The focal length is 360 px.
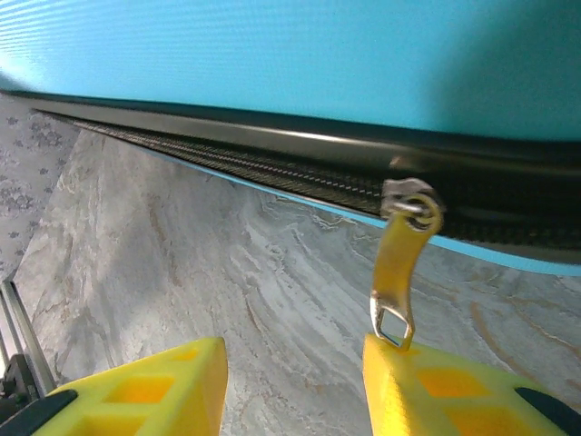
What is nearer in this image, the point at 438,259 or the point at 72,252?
the point at 438,259

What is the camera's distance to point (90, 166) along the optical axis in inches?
19.23

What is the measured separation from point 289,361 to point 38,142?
58.7 centimetres

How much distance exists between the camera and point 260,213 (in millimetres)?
248

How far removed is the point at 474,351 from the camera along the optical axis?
144mm

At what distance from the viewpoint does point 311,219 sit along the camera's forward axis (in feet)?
0.715

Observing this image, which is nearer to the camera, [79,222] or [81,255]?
[81,255]

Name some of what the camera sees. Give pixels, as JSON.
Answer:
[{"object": "black zipper track", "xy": [272, 173]}]

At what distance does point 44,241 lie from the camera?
520 millimetres

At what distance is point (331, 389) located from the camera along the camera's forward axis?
0.582 ft

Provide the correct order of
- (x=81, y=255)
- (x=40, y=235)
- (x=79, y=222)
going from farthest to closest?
1. (x=40, y=235)
2. (x=79, y=222)
3. (x=81, y=255)

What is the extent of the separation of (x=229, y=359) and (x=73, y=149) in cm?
49.8

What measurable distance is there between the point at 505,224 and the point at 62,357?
0.444 meters

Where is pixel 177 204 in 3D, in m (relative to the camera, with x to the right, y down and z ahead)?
(-0.103, -0.012, 0.319)

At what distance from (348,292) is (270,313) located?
5.4 cm

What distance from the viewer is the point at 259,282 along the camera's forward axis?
0.753 feet

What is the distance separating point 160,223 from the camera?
32.8 centimetres

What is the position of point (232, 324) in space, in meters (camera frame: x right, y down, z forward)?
(-0.039, 0.070, 0.233)
